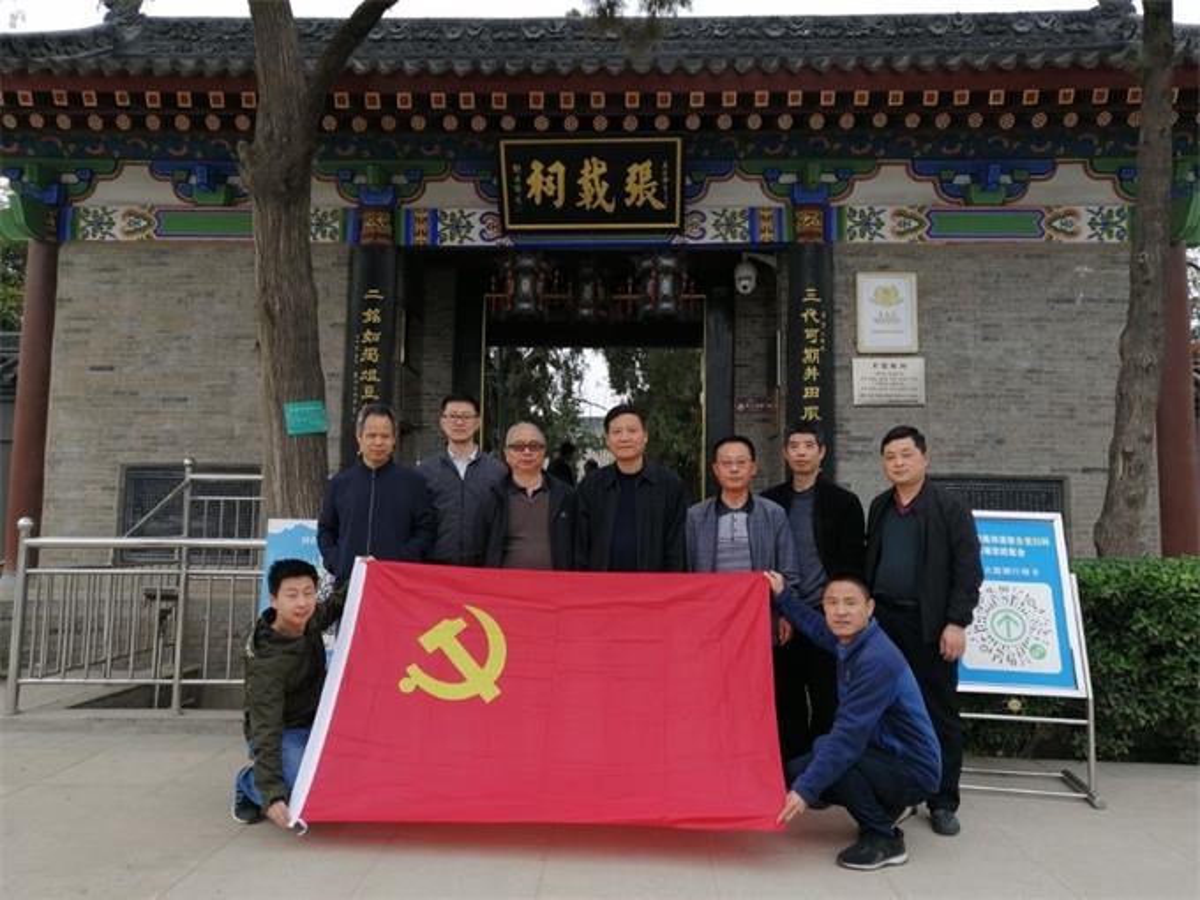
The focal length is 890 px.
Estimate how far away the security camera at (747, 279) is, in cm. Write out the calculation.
Endpoints: (745, 258), (745, 295)
True span ≈ 35.2 cm
Apparent span = 295 − 258 = 37 px
Depth = focal length × true span ÷ apparent span = 890 × 35.2 ÷ 37 = 846.7 cm
